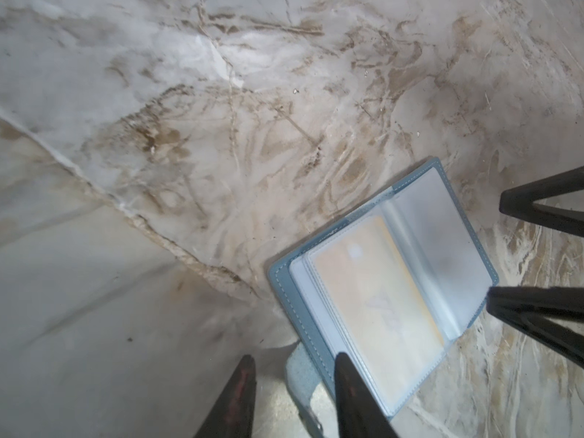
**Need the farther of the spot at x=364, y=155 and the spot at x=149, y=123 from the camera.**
the spot at x=364, y=155

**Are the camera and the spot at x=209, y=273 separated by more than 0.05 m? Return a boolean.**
true

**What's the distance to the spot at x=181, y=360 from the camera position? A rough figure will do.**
0.11 m

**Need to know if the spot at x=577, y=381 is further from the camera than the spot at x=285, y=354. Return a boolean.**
true

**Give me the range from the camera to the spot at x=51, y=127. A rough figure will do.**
0.11 m

